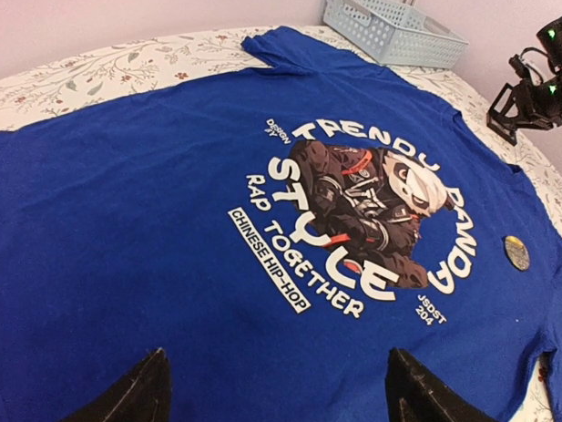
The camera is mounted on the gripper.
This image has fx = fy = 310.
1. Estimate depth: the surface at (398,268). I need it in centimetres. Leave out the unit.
23.7
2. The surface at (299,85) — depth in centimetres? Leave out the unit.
37.3
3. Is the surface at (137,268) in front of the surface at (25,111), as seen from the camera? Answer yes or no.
Yes
